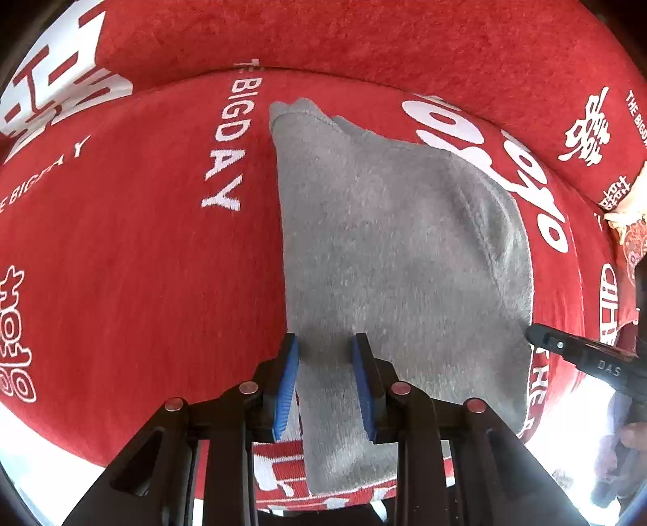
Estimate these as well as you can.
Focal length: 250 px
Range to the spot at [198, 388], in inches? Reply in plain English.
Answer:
The range from the camera to the spot at [198, 388] is 6.3 inches.
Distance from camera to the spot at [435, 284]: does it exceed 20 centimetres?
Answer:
no
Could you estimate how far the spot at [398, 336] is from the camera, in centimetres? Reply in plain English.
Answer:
The camera is separated from the spot at [398, 336] by 13.5 centimetres.
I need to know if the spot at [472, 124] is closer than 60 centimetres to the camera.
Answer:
yes
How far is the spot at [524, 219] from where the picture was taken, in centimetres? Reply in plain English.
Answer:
The z-distance from the camera to the spot at [524, 219] is 25.7 centimetres.
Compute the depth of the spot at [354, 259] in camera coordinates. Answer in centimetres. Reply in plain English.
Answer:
The spot at [354, 259] has a depth from the camera of 13.6 centimetres.
